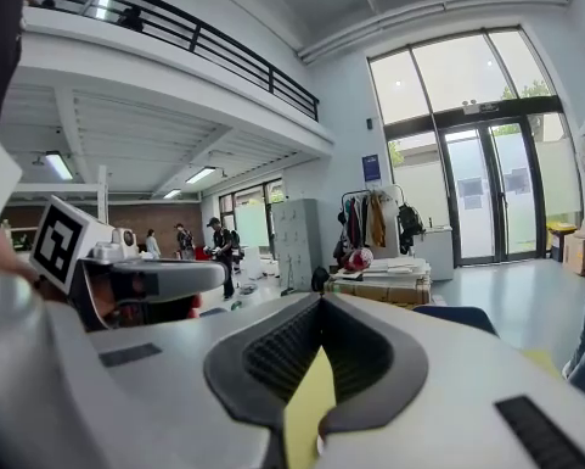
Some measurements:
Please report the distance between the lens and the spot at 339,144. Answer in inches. Looks like 124.6 in.
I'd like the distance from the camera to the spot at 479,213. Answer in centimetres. 202.7 cm from the camera.
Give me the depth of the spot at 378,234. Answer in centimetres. Somewhere near 243.2 cm.
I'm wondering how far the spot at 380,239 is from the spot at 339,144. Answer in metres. roughly 1.983 m
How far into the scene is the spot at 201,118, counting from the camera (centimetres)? The camera is 210.6 cm from the spot at 201,118.
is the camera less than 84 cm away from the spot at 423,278 nope
